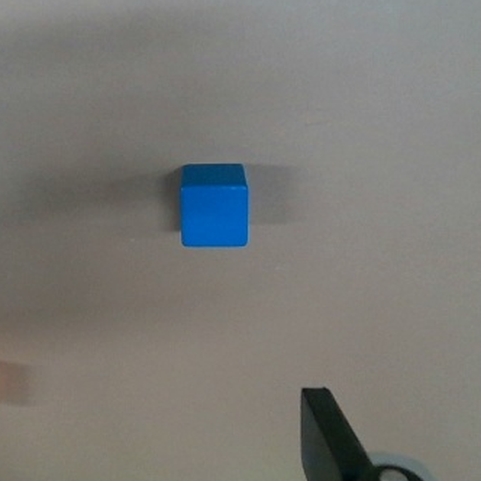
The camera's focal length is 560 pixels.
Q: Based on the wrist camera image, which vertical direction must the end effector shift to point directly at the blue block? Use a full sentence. Seen from the hand camera, aiming at the blue block calls for a shift up.
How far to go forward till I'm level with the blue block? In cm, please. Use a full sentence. The forward offset of the blue block from the gripper's fingertips along the gripper's pointing direction is 25.0 centimetres.
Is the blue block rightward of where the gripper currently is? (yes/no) yes
